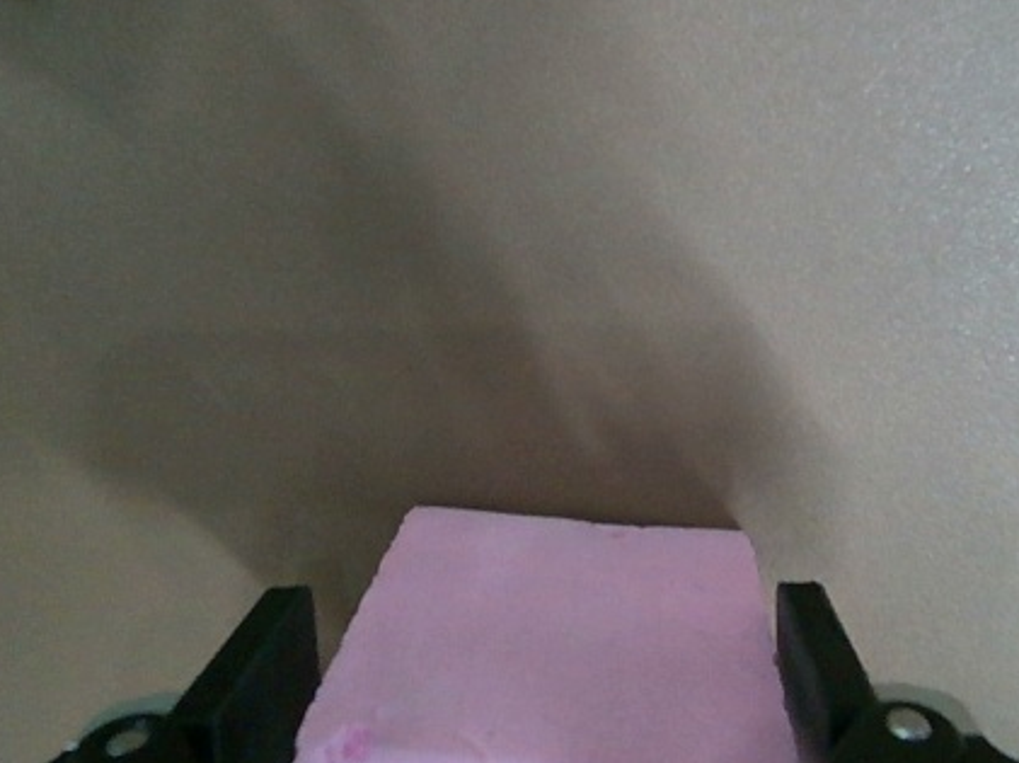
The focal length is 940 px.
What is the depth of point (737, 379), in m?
0.163
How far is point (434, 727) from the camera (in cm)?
12.1
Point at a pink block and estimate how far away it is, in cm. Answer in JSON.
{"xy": [557, 681], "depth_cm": 13.0}
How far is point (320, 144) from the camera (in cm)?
16.0
